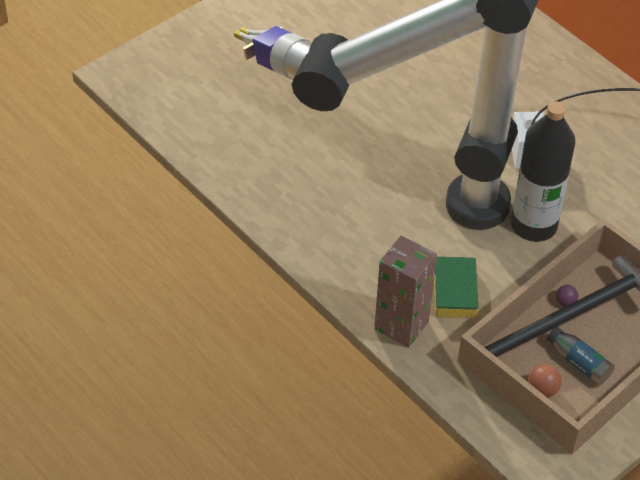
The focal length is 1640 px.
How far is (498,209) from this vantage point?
3025 mm

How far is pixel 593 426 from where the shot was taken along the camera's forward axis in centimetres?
273.1

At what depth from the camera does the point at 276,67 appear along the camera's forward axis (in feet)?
9.284

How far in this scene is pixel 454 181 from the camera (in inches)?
120.72

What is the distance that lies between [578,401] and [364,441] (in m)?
1.117

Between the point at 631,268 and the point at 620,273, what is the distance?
2.6 cm

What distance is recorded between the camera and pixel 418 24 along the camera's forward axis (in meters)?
2.682

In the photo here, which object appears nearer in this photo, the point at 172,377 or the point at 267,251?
the point at 267,251

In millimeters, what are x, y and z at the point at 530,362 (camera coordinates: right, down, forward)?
(365, 213, 2849)

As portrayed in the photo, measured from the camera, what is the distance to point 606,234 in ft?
9.732

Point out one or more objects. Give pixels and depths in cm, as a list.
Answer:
- ball (545, 379): 276.4 cm
- sponge (456, 287): 291.3 cm

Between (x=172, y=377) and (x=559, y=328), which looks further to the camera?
(x=172, y=377)

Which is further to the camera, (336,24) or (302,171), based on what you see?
(336,24)

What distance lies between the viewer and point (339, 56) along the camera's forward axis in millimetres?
2737

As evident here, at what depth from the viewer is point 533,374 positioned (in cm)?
277.7

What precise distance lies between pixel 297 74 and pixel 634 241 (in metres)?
0.688

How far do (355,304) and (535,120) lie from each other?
0.507 meters

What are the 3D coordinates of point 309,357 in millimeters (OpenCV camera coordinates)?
(-26, 286, 3995)
